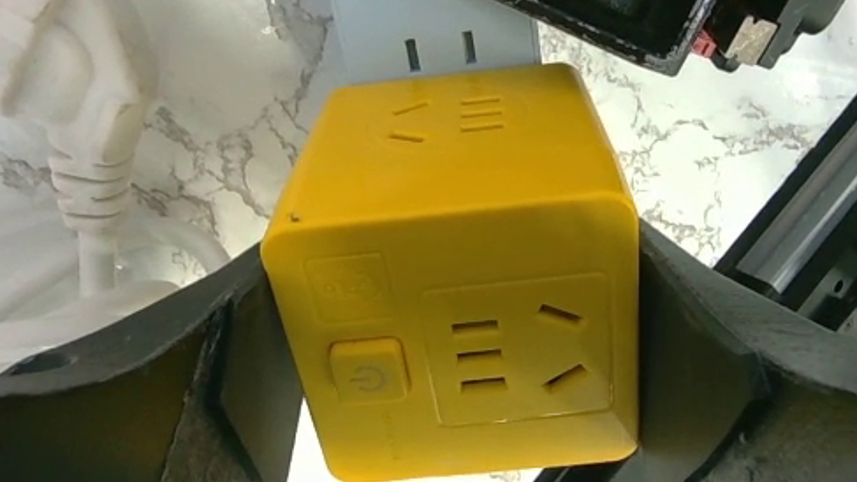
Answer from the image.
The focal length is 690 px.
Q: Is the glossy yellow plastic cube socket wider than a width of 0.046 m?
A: yes
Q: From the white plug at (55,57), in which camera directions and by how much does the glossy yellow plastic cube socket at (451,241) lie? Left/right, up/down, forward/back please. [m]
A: right: 0.071 m, down: 0.031 m, back: 0.016 m
